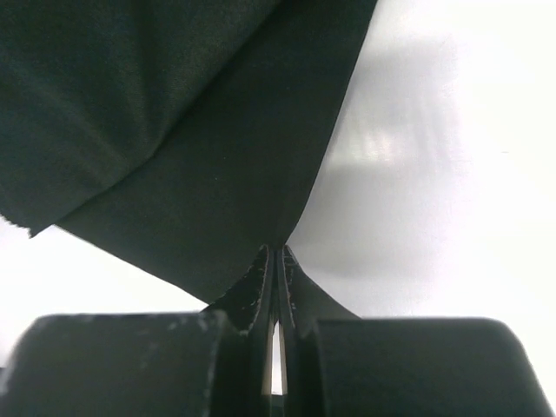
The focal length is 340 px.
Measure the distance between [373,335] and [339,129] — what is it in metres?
0.108

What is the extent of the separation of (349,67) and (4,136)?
17.6cm

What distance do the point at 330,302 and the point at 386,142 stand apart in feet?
0.227

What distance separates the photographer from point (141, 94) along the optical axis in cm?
14.6

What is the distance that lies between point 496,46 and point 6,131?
0.220 m

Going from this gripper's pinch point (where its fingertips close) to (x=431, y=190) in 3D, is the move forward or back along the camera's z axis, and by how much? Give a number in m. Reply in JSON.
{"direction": "back", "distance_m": 0.026}

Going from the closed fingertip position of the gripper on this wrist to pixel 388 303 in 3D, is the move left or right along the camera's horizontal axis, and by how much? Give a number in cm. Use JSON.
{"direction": "right", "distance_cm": 4.7}

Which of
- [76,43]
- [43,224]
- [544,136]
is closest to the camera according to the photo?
[544,136]

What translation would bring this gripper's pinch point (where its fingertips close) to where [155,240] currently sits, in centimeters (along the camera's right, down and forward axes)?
(-6.3, -0.3, 2.6)

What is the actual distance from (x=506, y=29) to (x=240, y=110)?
95 millimetres

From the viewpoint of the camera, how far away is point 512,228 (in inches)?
4.62

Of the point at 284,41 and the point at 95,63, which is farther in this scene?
the point at 95,63

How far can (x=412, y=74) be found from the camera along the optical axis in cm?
11.7

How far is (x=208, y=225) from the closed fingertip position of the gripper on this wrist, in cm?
3.7

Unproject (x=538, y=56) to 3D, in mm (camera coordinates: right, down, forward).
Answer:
(80, -48, 104)

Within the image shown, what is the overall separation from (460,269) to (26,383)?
133 mm

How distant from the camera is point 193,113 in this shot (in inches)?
5.78

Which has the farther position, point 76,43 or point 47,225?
point 47,225

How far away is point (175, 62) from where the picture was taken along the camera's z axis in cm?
13.5

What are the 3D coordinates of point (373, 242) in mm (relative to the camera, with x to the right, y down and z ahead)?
(38, 12, 136)

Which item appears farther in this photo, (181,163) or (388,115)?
(181,163)

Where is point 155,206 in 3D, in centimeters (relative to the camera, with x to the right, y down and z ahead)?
(-6.2, -0.3, 16.9)

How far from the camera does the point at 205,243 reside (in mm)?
166

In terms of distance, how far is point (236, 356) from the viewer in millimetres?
45

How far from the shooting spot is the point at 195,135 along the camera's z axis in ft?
0.491

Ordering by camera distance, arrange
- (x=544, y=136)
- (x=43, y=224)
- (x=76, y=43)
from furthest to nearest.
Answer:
(x=43, y=224)
(x=76, y=43)
(x=544, y=136)

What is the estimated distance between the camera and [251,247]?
6.19 inches
